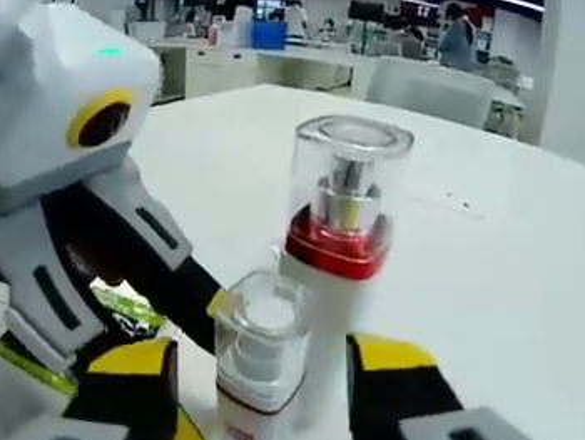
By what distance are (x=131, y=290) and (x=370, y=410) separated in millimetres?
238

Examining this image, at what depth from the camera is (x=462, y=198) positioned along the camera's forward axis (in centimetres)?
47.5

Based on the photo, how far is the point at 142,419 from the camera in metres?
0.063

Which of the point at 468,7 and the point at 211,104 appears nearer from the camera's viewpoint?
the point at 211,104

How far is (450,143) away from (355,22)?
4.450 metres

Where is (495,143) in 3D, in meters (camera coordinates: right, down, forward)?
(0.534, -0.185, 0.792)

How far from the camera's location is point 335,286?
4.98 inches

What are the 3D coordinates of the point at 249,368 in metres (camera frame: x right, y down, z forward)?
(-0.013, 0.049, 0.108)

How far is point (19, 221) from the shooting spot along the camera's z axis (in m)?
0.103

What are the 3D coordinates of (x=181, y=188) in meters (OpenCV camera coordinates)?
(-0.139, -0.039, 0.425)

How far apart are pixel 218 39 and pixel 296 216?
3110 millimetres

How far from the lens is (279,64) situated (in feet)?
9.378

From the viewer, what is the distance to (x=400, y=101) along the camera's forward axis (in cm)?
109.5

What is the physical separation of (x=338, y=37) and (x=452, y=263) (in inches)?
191.50

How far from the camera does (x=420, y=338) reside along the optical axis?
0.250 meters

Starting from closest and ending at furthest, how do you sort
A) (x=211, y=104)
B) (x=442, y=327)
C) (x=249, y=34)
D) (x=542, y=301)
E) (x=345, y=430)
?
(x=345, y=430) → (x=442, y=327) → (x=542, y=301) → (x=211, y=104) → (x=249, y=34)

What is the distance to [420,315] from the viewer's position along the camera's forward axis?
0.890 feet

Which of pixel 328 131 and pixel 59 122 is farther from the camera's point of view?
pixel 328 131

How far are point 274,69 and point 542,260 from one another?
282.6 cm

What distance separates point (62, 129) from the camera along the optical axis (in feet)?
0.294

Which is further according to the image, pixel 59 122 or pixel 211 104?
pixel 211 104

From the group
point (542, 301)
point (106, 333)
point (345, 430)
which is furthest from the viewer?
point (542, 301)

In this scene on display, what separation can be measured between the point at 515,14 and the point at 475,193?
5.652 meters
